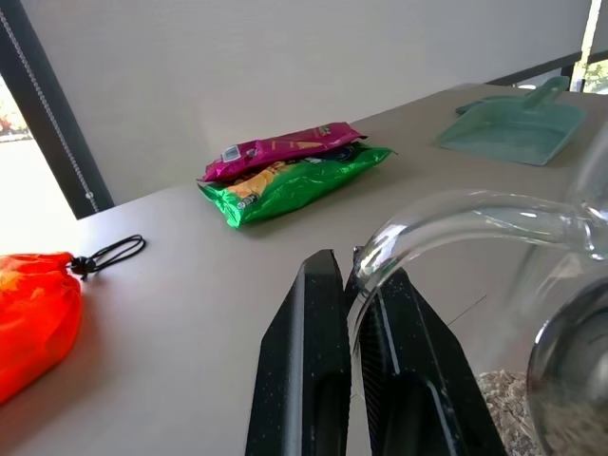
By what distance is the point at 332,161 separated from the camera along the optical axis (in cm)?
42.9

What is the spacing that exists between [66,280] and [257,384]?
0.902 feet

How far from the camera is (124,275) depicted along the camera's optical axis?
14.18 inches

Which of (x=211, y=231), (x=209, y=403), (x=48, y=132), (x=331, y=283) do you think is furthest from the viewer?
(x=48, y=132)

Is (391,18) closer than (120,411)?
No

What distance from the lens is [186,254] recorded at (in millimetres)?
374

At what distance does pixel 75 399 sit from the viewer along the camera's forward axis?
0.241 metres

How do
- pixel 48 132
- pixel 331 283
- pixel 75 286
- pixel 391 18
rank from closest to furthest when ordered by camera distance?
1. pixel 331 283
2. pixel 75 286
3. pixel 48 132
4. pixel 391 18

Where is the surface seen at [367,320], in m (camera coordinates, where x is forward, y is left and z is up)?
(0.075, -0.012, -0.018)

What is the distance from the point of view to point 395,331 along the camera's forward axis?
66mm

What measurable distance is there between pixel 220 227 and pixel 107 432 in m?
0.225

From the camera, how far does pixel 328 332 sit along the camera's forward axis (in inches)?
2.49

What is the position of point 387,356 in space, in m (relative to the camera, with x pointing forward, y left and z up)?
(0.063, -0.014, -0.021)

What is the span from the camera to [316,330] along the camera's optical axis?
64 millimetres

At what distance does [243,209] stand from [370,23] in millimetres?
597

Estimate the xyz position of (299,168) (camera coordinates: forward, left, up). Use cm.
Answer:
(41.5, 0.6, 6.7)

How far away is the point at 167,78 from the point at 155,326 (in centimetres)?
46.9

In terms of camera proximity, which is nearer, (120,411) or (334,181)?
(120,411)

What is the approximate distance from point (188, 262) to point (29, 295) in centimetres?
13.7

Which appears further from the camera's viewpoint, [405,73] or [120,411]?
[405,73]

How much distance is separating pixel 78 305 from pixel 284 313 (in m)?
0.269

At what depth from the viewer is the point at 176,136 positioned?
0.643 metres

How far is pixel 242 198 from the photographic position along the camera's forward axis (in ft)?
1.274
